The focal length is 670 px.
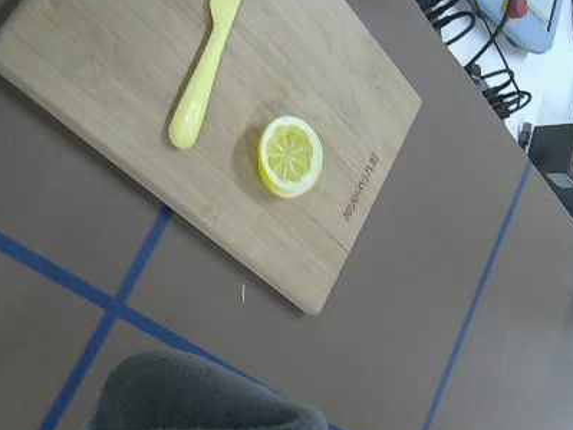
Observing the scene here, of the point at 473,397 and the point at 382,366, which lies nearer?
the point at 382,366

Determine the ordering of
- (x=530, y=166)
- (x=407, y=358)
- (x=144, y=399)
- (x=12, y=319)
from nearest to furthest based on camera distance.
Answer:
(x=144, y=399), (x=12, y=319), (x=407, y=358), (x=530, y=166)

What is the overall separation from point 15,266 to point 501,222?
55.8 cm

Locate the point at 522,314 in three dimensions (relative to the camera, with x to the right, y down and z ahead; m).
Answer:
(0.287, 0.121, 0.819)

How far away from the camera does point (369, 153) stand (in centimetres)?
60.3

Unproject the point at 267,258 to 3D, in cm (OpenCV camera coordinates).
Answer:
(-1.5, 3.4, 52.9)

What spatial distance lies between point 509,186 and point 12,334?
22.87 inches

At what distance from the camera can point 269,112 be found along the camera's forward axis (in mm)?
523

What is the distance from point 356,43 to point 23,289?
0.345m

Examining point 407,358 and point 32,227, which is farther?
point 407,358

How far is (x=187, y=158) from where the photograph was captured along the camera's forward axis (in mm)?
475

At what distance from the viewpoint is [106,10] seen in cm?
43.2

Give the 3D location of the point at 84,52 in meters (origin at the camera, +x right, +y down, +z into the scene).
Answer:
(-0.128, -0.102, 0.422)

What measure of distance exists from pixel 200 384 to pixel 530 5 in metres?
0.915

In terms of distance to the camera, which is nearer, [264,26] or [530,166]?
[264,26]

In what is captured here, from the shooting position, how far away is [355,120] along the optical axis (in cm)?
58.9

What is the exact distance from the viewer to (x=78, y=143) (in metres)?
0.437

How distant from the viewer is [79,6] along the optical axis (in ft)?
1.375

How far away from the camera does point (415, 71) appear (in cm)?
66.3

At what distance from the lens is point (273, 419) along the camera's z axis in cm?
16.1

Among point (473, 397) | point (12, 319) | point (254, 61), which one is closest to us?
point (12, 319)

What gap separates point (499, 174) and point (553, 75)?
1.170ft

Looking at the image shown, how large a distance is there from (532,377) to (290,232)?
1.533 ft
